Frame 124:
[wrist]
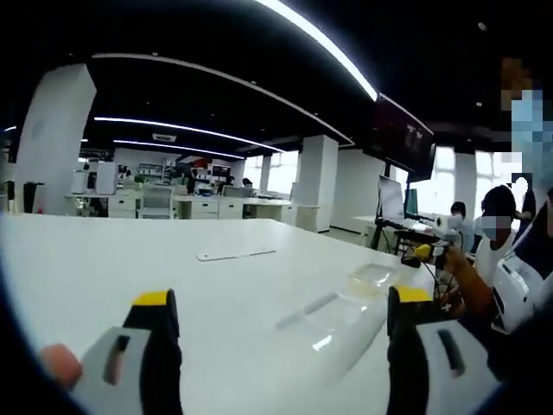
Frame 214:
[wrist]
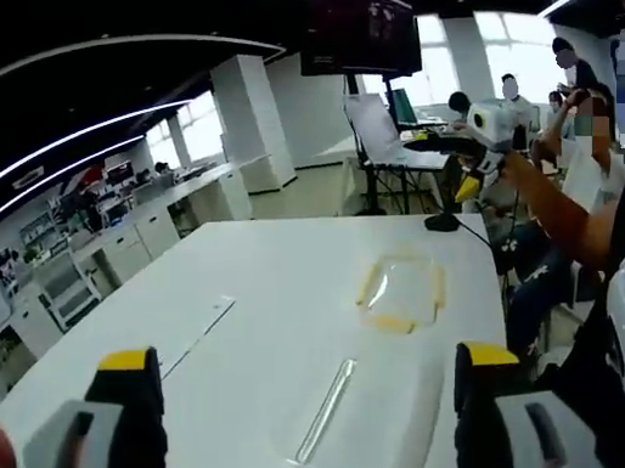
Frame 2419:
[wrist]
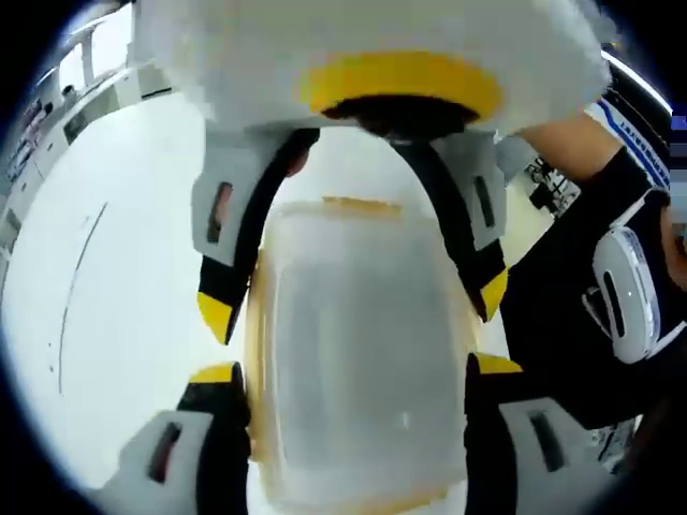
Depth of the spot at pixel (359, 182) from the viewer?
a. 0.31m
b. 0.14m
a

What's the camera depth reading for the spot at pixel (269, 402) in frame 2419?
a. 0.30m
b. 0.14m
b

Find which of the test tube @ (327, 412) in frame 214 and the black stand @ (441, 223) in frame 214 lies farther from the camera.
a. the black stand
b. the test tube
a

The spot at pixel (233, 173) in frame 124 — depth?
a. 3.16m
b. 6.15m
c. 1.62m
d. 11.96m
b

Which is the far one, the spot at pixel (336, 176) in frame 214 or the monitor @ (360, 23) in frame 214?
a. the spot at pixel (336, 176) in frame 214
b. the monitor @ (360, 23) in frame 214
a

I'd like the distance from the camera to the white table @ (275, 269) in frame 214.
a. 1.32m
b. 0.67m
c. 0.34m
b

